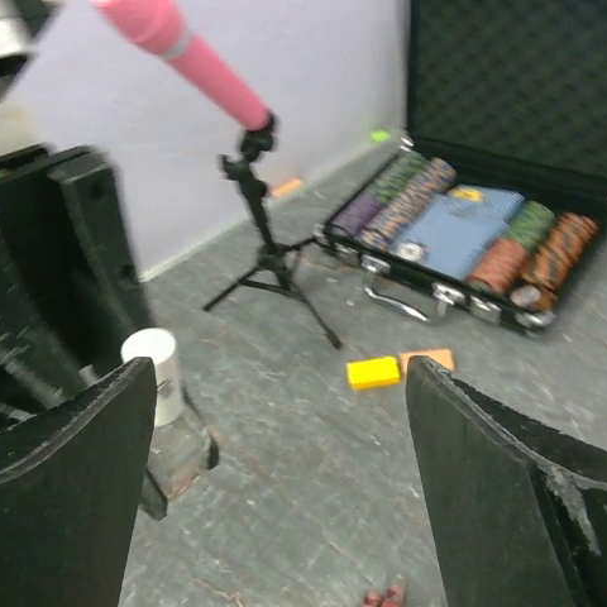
<question>From which side of the photo should a sideways-moving cover start so that the small black tripod seen at x=257, y=139 stays visible longer than the yellow block seen at x=373, y=373, right or left?</question>
<answer>right</answer>
<question>If a tool sweeps the small black tripod seen at x=257, y=139 rightward in the camera image, does the small black tripod seen at x=257, y=139 get closer to the yellow block seen at x=373, y=373?</question>
<answer>yes</answer>
